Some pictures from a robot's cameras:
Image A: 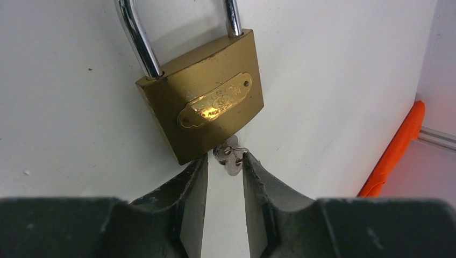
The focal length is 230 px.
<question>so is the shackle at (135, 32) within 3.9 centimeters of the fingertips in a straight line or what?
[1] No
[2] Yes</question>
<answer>1</answer>
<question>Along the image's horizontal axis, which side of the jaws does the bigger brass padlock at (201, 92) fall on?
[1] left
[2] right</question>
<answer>1</answer>
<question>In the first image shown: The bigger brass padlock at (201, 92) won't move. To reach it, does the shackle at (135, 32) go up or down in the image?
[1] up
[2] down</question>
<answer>2</answer>
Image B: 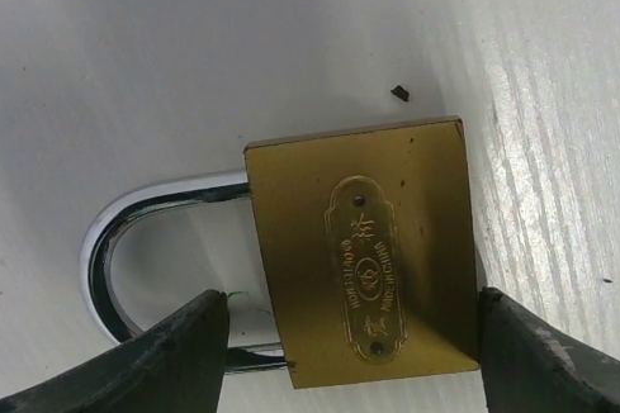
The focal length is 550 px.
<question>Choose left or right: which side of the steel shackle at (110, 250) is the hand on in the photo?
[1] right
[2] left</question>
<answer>1</answer>
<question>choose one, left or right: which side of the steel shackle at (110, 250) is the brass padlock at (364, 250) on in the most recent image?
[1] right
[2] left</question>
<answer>1</answer>
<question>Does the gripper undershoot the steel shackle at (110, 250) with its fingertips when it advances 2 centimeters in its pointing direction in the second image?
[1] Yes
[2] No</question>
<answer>2</answer>
